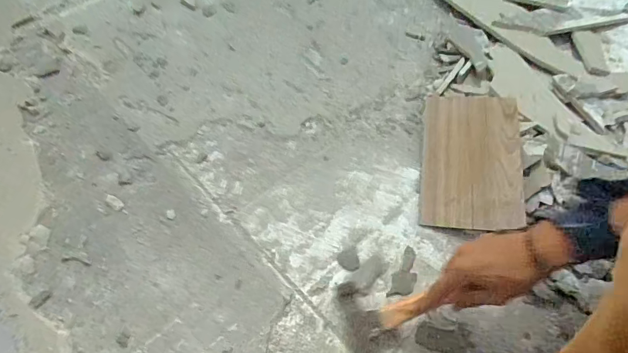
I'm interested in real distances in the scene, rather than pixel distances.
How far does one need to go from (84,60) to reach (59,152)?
22.9 centimetres

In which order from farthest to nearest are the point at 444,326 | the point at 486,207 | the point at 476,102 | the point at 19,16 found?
the point at 19,16
the point at 476,102
the point at 486,207
the point at 444,326

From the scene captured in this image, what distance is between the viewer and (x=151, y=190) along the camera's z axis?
0.64 m

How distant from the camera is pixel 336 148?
28.02 inches

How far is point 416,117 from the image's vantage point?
0.76m

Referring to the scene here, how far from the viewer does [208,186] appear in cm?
65.5

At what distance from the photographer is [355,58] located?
2.761 feet

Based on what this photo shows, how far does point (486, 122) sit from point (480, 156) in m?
0.07

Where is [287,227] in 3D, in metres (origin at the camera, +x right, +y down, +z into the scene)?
(-0.041, 0.079, 0.620)

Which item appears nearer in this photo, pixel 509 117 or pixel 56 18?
pixel 509 117

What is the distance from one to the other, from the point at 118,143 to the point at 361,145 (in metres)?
0.42

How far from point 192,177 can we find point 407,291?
0.38 meters

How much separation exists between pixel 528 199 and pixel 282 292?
417mm

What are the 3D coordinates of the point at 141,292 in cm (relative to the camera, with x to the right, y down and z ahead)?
(-23.8, 16.1, 55.3)

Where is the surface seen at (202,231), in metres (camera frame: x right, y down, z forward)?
(-0.169, 0.083, 0.604)

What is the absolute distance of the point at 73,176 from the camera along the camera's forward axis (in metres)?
0.64

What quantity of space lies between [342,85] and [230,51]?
24.2 cm

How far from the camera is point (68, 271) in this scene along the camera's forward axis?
1.840ft

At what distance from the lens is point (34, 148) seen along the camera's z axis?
66.8cm

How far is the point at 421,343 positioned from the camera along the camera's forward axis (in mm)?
533

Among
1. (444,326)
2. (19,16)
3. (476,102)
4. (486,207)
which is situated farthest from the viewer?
(19,16)

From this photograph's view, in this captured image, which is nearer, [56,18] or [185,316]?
[185,316]
